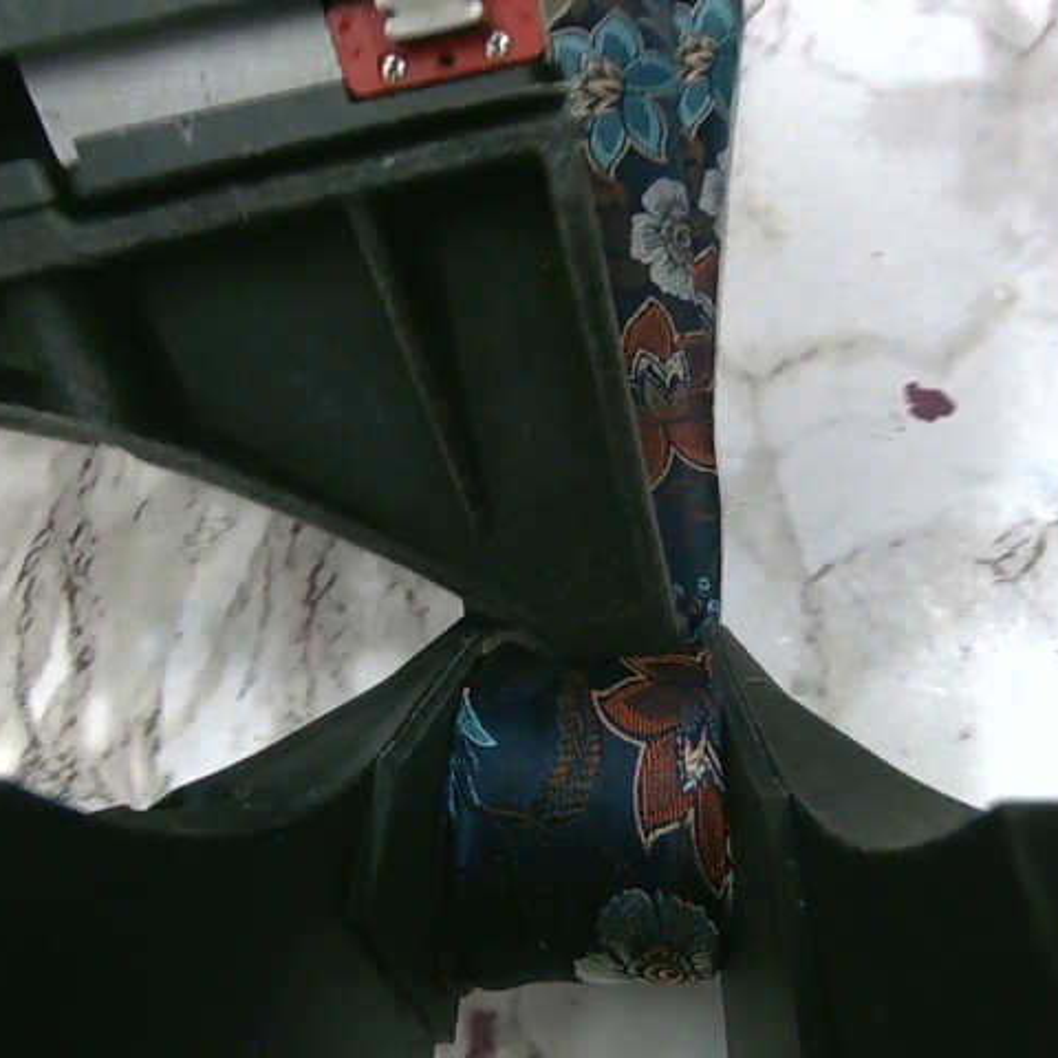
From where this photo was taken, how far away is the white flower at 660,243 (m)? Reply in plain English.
The camera sees the white flower at 660,243 at a depth of 0.134 meters.
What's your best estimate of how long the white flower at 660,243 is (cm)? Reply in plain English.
The length of the white flower at 660,243 is about 1.7 centimeters.
